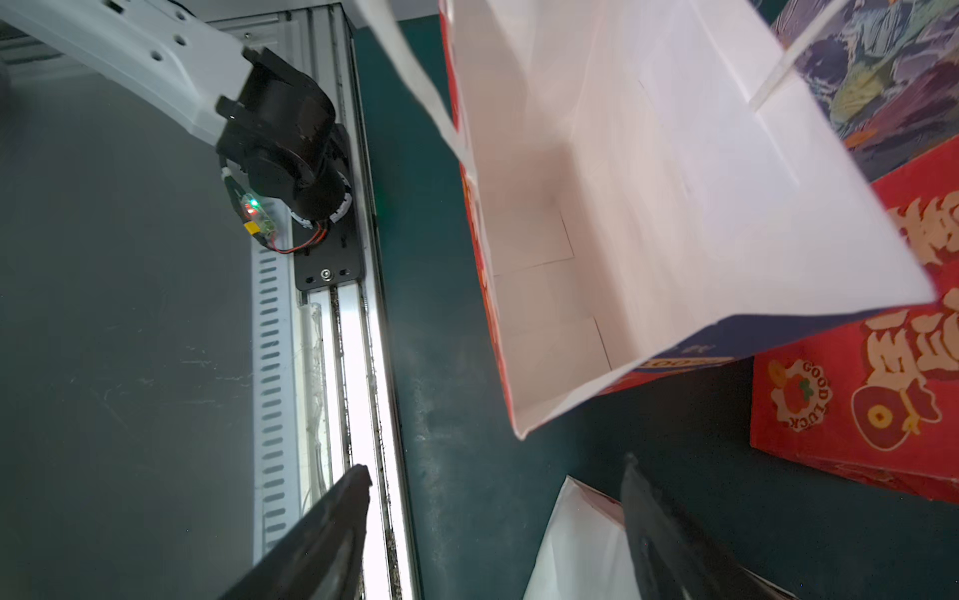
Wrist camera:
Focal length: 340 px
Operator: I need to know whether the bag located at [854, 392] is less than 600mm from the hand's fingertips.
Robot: yes
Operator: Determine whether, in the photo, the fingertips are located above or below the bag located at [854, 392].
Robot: below
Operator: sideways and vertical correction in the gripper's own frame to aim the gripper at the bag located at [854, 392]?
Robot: 270mm to the right; 88mm down
